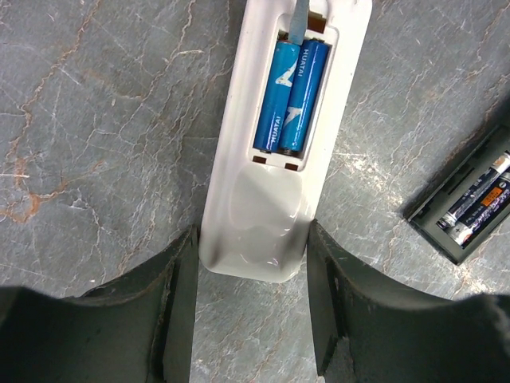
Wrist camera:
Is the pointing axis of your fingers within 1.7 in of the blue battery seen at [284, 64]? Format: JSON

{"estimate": false}

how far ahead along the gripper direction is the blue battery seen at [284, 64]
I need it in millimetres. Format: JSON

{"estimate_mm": 36}

